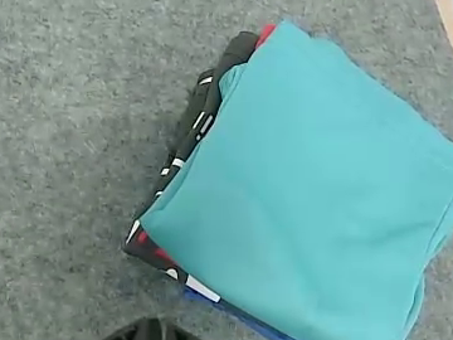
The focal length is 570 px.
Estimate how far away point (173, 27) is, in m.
0.382
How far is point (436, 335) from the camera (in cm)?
40.8
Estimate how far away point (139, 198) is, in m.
0.346
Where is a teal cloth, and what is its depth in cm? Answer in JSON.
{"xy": [317, 199], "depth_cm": 30.4}
